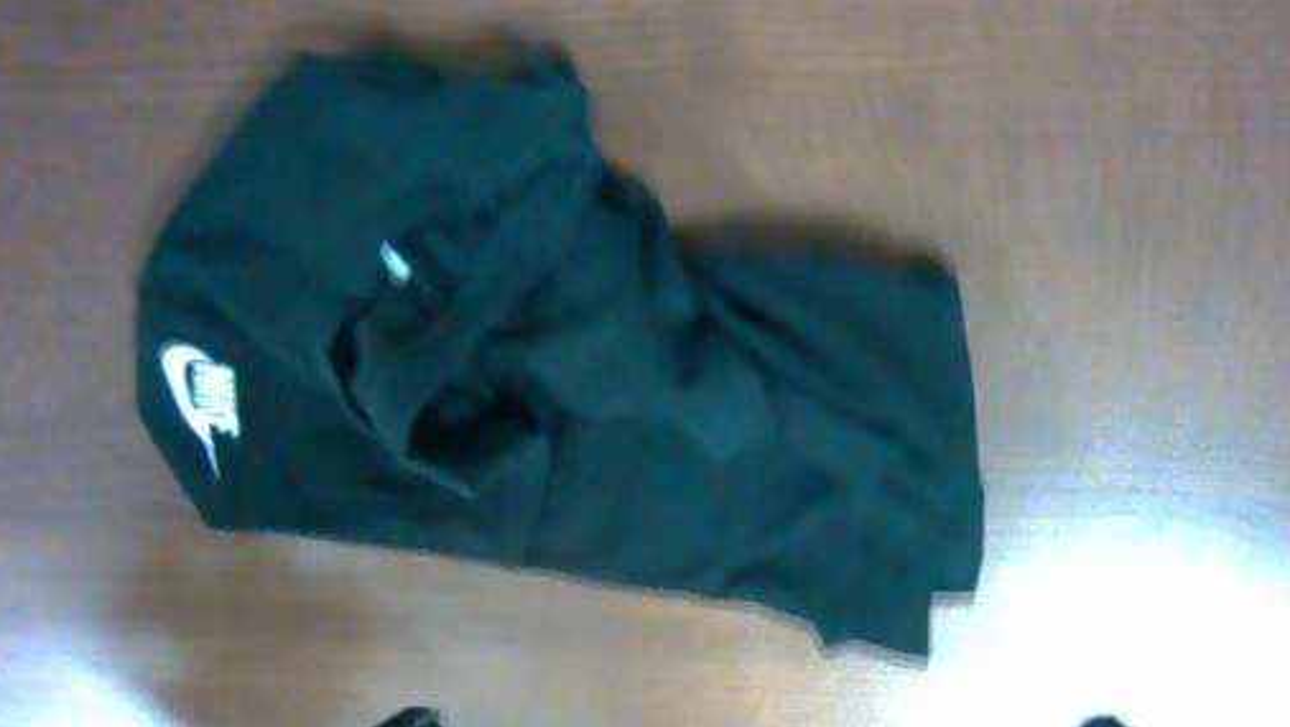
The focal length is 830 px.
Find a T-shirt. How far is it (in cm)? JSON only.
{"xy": [587, 378], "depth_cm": 30.4}
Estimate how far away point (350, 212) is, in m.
0.294
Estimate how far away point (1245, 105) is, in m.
0.300
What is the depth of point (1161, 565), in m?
0.331
